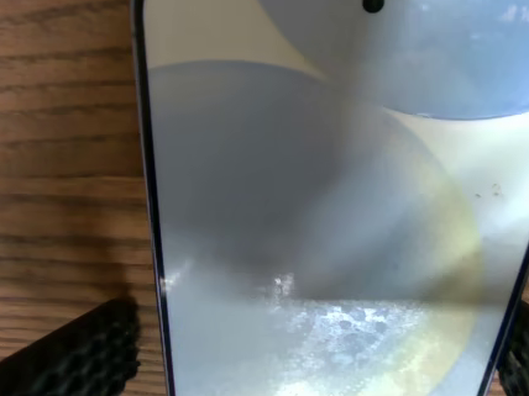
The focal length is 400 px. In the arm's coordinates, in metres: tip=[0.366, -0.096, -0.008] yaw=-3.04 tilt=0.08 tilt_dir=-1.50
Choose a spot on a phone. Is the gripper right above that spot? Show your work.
Phone: at (366, 90)
Spot straight below the gripper: (301, 321)
Offset right in the image ≈ 0.011 m
Offset up in the image ≈ 0.055 m
Image right, in the arm's axes = (cos(yaw), sin(yaw)) = (cos(-3.04), sin(-3.04)) = (-0.995, -0.101)
Image up, in the arm's axes = (-sin(yaw), cos(yaw)) = (0.101, -0.995)
Move = offset right × image right + offset up × image up = 0.011 × (-0.995, -0.101) + 0.055 × (0.101, -0.995) = (-0.005, -0.056) m
Goal = tip + move = (0.366, -0.096) + (-0.005, -0.056) = (0.361, -0.152) m
Distance to move = √((-0.005)² + (-0.056)²) = 0.056 m
Lined up (within 0.02 m)? 0.056 ≥ 0.02, so no
